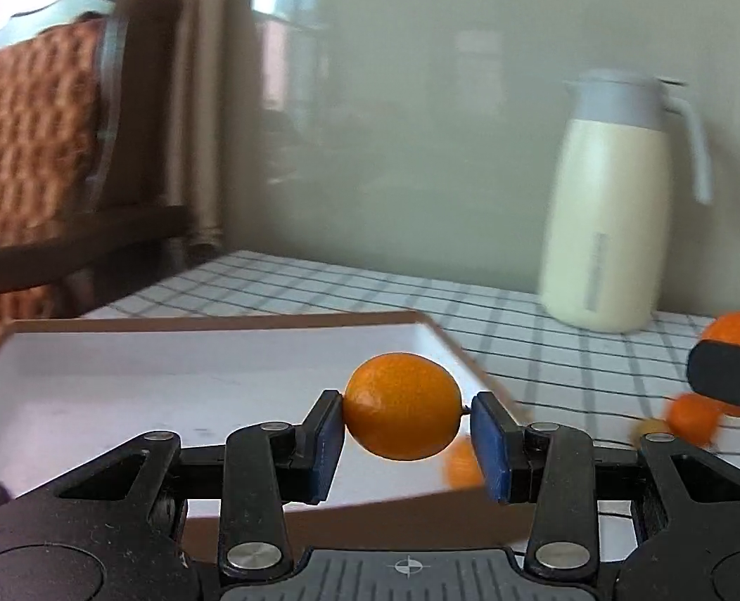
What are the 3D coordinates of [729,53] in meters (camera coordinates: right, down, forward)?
(0.447, -0.309, 0.491)

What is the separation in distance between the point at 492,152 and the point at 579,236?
194 millimetres

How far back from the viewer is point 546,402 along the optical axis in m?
0.378

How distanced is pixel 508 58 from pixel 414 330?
0.398 m

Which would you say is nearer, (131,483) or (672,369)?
(131,483)

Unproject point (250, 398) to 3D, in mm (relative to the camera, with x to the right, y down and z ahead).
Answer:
(-85, 70, 361)

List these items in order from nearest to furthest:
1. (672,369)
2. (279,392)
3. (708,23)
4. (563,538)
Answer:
(563,538) < (279,392) < (672,369) < (708,23)

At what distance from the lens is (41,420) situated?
0.299m

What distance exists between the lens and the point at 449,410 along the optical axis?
14.1 centimetres

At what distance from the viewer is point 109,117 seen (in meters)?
0.608

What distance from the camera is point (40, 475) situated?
0.821ft

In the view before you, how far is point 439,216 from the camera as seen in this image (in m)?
0.680

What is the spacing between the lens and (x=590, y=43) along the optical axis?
1.816 feet

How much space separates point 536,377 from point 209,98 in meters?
0.597

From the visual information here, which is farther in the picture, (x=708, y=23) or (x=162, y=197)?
(x=162, y=197)

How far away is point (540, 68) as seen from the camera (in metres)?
0.585

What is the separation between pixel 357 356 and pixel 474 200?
335mm
